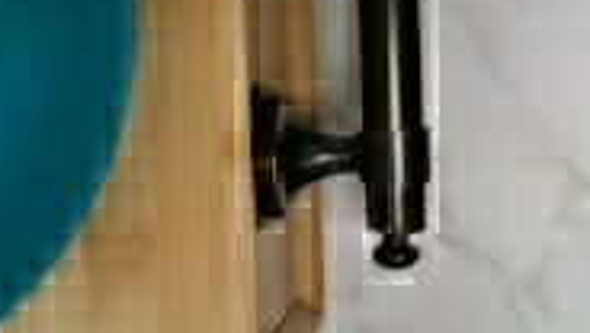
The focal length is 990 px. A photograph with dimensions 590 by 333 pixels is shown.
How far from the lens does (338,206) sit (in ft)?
1.411

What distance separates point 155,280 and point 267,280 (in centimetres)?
6.0

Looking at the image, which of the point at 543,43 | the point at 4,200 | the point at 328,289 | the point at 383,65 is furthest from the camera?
the point at 328,289

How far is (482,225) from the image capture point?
1.377 ft

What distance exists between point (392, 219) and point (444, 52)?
11.0cm

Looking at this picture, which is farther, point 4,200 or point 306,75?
point 306,75

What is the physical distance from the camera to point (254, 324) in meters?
0.305

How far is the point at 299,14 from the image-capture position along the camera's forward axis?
16.09 inches

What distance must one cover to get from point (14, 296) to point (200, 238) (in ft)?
0.177

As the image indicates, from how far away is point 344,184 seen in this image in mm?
428

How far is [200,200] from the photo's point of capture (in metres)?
0.302

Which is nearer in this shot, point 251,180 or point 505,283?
point 251,180

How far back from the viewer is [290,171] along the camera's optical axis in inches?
13.10

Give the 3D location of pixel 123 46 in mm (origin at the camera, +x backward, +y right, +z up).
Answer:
(-280, -48, 34)

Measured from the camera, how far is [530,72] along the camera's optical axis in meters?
0.407

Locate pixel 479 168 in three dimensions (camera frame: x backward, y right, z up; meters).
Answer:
(-0.417, 0.079, -0.001)

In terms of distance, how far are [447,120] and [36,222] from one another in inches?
7.44

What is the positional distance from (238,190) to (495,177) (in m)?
0.154

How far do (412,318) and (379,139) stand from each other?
0.128m

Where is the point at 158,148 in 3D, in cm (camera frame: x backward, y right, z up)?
(-30.3, -4.1, 0.5)

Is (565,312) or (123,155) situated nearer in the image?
(123,155)

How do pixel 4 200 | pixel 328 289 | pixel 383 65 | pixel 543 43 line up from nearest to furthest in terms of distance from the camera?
1. pixel 4 200
2. pixel 383 65
3. pixel 543 43
4. pixel 328 289

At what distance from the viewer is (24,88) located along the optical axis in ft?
0.997
